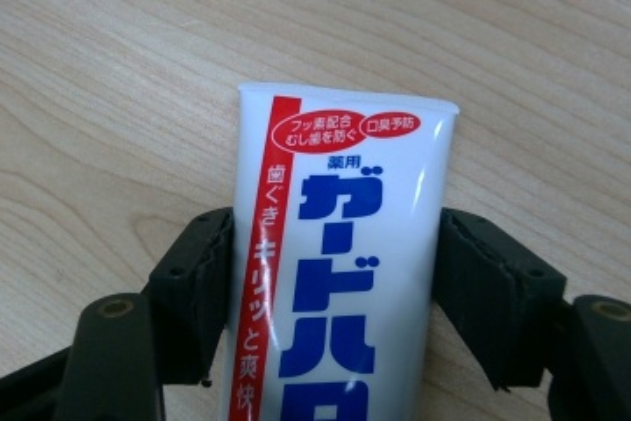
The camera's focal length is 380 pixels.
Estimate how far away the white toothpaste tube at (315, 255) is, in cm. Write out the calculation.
Real span ≈ 4.4 cm
Endpoints: (235, 250), (433, 263)
Span in pixels = √((433 - 235)² + (263 - 250)²) = 198 px
Depth = focal length × real span / span in pixels = 380 × 4.4 / 198 = 8.4 cm
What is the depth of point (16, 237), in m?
0.11
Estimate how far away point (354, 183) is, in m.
0.08
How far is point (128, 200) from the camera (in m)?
0.11
